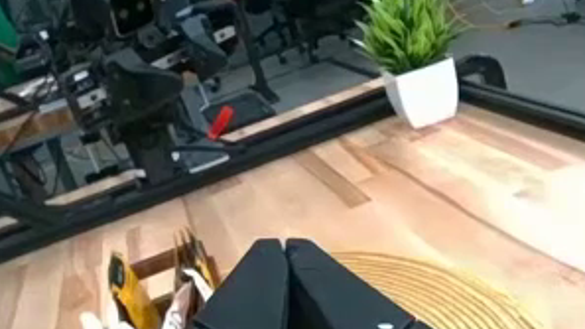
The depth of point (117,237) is 69 cm.
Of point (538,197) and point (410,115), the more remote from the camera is point (410,115).
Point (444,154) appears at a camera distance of 64 cm.
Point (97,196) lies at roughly 78 cm from the camera.
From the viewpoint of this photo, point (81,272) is 63 cm away.
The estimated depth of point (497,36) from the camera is 410 cm.
